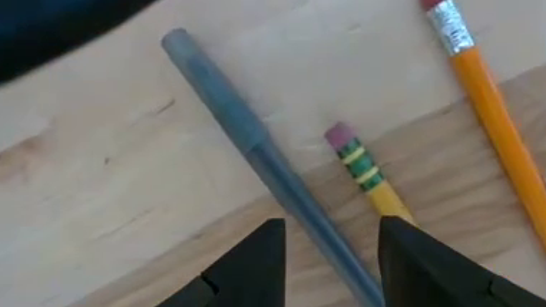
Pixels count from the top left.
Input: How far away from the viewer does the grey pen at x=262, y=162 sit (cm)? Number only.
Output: 14.2
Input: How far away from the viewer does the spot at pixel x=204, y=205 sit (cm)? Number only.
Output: 14.8
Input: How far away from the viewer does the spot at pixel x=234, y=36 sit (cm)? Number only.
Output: 14.1
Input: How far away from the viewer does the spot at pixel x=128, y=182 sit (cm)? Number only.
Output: 15.2
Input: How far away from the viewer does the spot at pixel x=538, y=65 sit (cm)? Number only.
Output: 12.7
